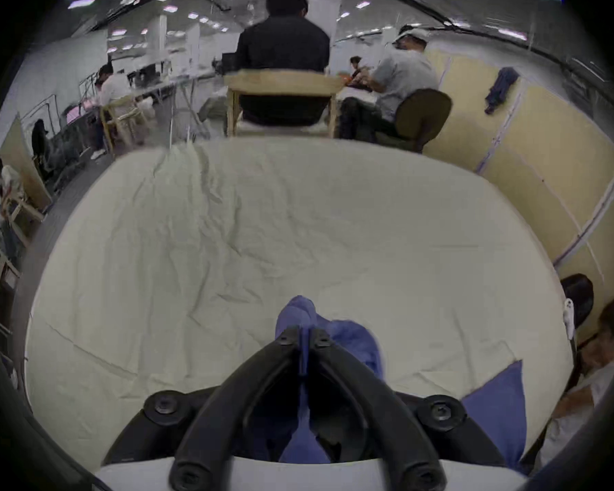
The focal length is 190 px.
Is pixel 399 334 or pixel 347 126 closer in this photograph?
pixel 399 334

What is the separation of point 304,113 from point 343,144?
302mm

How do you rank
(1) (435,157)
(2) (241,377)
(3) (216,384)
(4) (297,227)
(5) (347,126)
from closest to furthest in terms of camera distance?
(2) (241,377) → (3) (216,384) → (4) (297,227) → (5) (347,126) → (1) (435,157)

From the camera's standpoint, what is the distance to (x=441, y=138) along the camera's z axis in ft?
4.86

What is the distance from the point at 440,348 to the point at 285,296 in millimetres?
284

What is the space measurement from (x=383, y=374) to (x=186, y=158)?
2.388 feet

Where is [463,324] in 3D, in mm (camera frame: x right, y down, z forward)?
(305, 156, 279)

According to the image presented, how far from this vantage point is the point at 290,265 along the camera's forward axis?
0.32 m

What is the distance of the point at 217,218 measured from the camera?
364mm

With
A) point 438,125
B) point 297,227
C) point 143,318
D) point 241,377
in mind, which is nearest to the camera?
point 241,377

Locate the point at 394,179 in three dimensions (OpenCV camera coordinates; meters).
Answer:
(0.274, -0.207, 0.545)

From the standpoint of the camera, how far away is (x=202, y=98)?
3.530 ft

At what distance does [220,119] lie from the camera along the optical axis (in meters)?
1.27

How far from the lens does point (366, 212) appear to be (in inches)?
16.75

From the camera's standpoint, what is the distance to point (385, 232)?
39.7 centimetres

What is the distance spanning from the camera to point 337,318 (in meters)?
0.28

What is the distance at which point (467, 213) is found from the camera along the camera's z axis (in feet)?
1.67

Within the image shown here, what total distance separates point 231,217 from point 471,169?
1883 mm

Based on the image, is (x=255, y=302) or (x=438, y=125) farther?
(x=438, y=125)

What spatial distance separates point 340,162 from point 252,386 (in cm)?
60.0

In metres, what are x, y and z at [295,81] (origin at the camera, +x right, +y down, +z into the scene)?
(-0.045, -0.610, 0.555)

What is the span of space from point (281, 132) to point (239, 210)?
2.058 feet

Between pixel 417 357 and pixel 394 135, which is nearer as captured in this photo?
pixel 417 357
